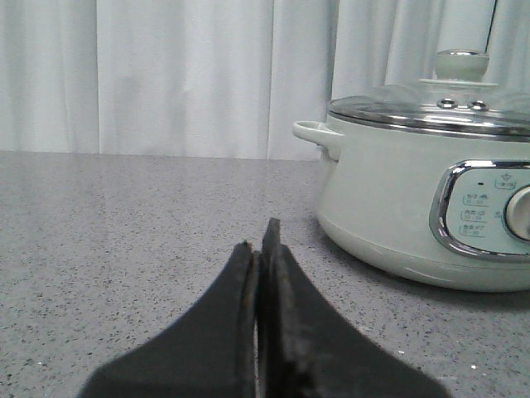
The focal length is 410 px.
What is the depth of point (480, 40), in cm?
76.3
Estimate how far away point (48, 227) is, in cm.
43.2
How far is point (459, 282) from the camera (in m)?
0.312
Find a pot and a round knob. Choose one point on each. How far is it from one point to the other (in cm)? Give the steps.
Pot: pixel (424, 196), depth ~ 30.2 cm
Round knob: pixel (517, 209), depth ~ 27.7 cm
Offset in the image plane ~ 5.4 cm
Depth offset = 30.2 - 27.7 = 2.5 cm
Total distance = sqrt(offset in the image plane**2 + depth offset**2) = sqrt(5.4**2 + 2.5**2) = 6.0 cm
